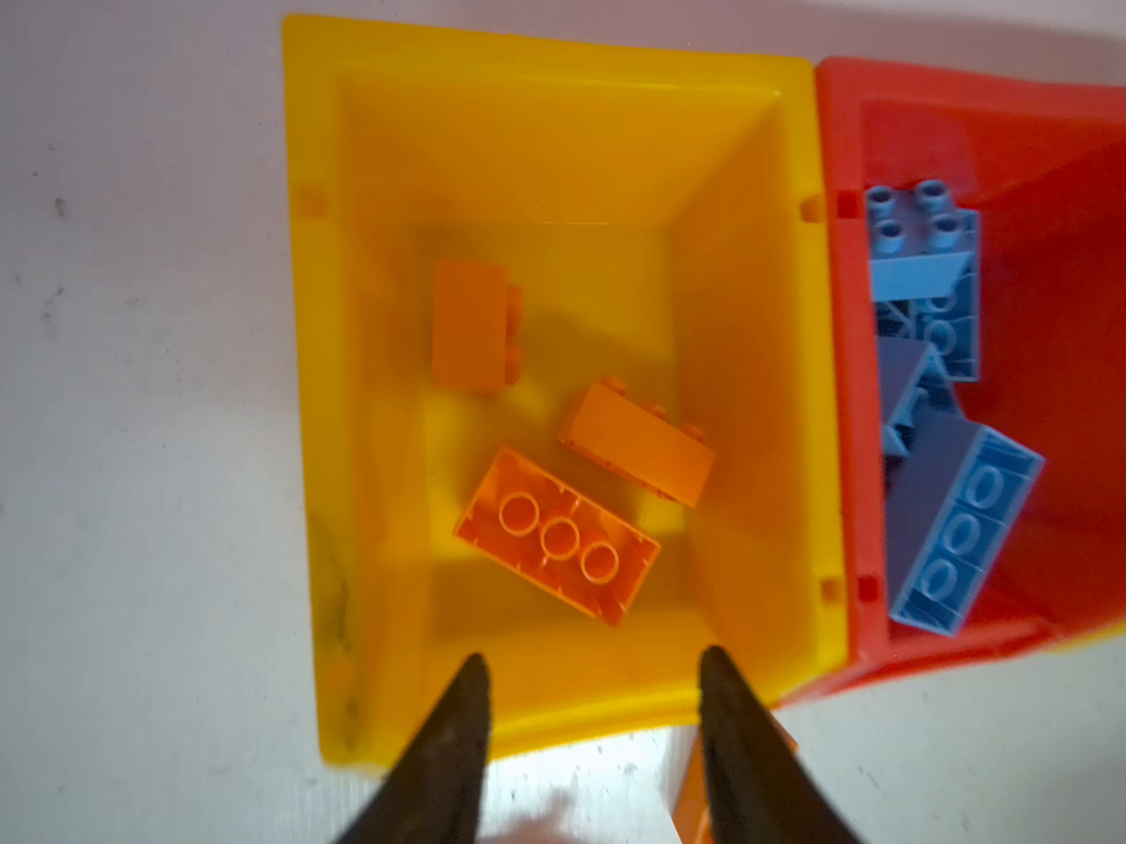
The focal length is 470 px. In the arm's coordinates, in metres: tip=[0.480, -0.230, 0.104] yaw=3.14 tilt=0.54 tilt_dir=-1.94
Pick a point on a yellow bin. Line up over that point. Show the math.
Yellow bin: pixel (543, 65)
Where the gripper would land: (543, 588)
Gap right in the image ≈ -0.007 m
Gap up in the image ≈ 0.124 m
Image right, in the arm's axes = (cos(yaw), sin(yaw)) = (cos(3.14), sin(3.14)) = (-1.000, 0.002)
Image up, in the arm's axes = (-sin(yaw), cos(yaw)) = (-0.002, -1.000)
Move = gap right × image right + gap up × image up = -0.007 × (-1.000, 0.002) + 0.124 × (-0.002, -1.000) = (0.007, -0.124) m
New position = tip + move = (0.480, -0.230) + (0.007, -0.124) = (0.487, -0.354) m
Distance to move = √(0.007² + (-0.124)²) = 0.124 m
Lined up before moving (within 0.02 m)? 0.124 ≥ 0.02, so no
